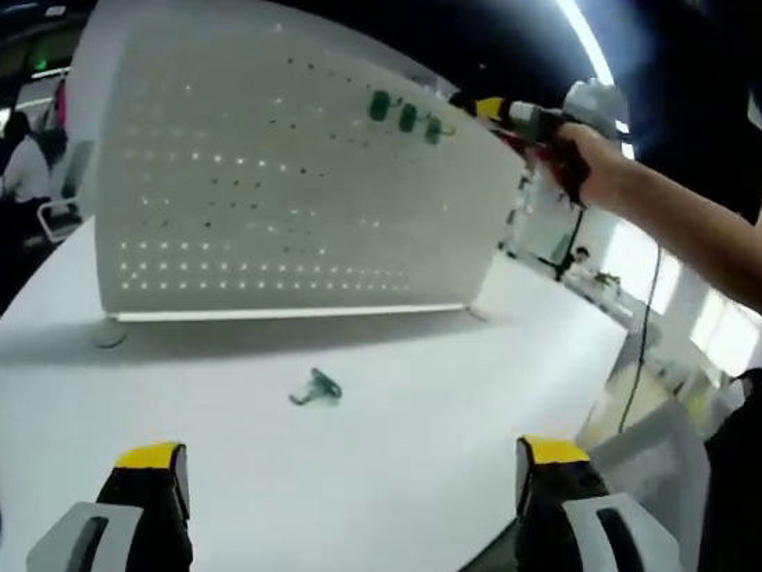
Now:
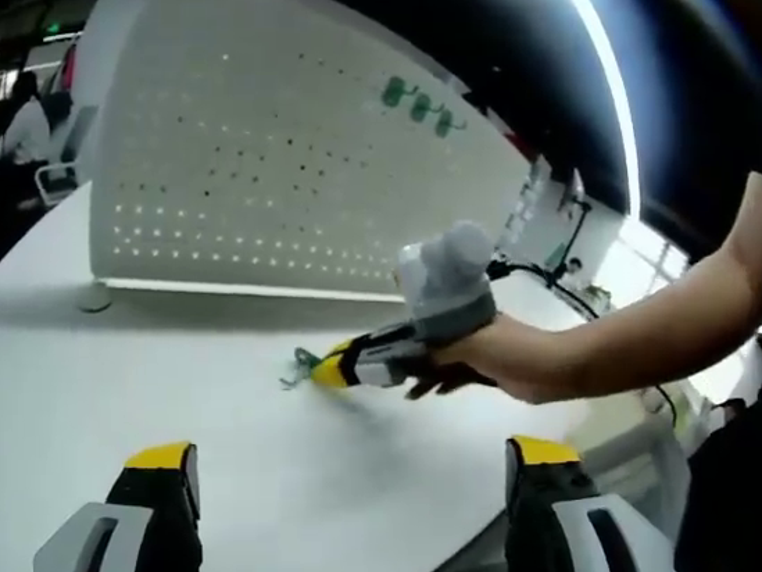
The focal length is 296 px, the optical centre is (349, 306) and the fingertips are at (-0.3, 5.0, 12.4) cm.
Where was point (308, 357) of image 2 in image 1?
[319, 375]
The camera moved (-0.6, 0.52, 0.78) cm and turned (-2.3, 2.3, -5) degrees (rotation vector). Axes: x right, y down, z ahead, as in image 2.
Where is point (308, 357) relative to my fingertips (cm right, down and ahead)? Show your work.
Same point in image 1: (319, 375)
Lens distortion: small
Corrected for the turn = (319, 375) rotated by (2.3, -2.3, 5) degrees = (302, 360)
Shift in x = 302 - 308 = -6 px, too small to triangulate
Depth by eye ≈ 29.9 cm
Right of the camera = (x - centre x) * depth / focal length = (308 - 349) * 29.9 / 296 = -4.1 cm
Down from the camera = (y - centre y) * depth / focal length = (357 - 306) * 29.9 / 296 = 5.2 cm
From the fingertips = (right, down, depth) - fingertips = (-4.1, 5.2, 29.9) - (-0.3, 5.0, 12.4) = (-3.8, 0.2, 17.5) cm
Is that point where the fingertips would close? no
